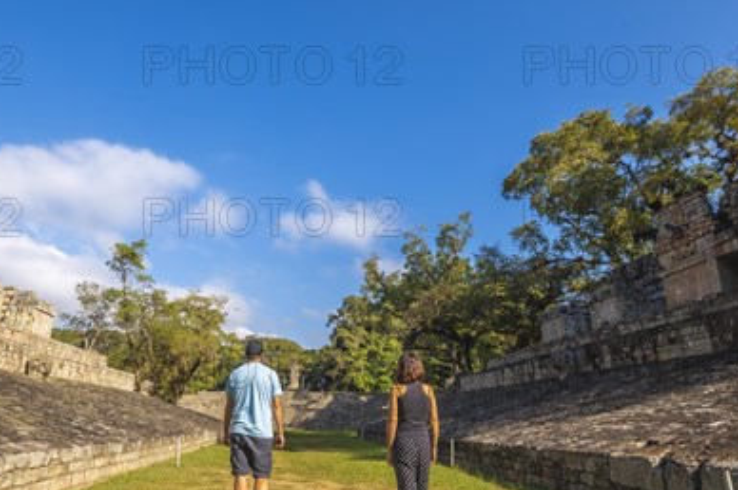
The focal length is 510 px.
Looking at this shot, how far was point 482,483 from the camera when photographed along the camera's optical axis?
28.5ft

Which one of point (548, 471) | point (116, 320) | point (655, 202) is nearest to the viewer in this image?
point (548, 471)

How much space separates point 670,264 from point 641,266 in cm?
213

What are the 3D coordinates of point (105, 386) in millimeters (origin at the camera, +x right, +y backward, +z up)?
(-10677, -19421, -5733)

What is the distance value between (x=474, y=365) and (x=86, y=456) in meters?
35.9

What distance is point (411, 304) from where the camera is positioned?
34807mm

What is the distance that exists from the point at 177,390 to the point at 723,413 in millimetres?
32123

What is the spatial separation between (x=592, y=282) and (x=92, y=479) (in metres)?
23.9

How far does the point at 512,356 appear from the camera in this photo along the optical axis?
20.0m

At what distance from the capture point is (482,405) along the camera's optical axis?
56.6 feet

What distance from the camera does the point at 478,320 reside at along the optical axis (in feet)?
97.1

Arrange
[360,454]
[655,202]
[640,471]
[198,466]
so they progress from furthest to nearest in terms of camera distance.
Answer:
[655,202] > [360,454] > [198,466] > [640,471]

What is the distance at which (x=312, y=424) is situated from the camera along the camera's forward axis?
1540 inches

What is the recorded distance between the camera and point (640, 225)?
23.3 meters

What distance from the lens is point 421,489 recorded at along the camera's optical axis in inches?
168

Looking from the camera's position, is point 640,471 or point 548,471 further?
point 548,471

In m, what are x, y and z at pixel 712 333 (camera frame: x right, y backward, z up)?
(7.01, -11.00, -1.86)

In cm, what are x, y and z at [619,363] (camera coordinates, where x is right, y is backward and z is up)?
(650, -1378, -316)

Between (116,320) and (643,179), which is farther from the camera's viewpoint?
(116,320)

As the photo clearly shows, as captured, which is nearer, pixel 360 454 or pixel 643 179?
pixel 360 454

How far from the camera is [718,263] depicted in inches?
620

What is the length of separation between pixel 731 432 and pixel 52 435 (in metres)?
8.86

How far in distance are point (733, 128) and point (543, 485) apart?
69.5 ft
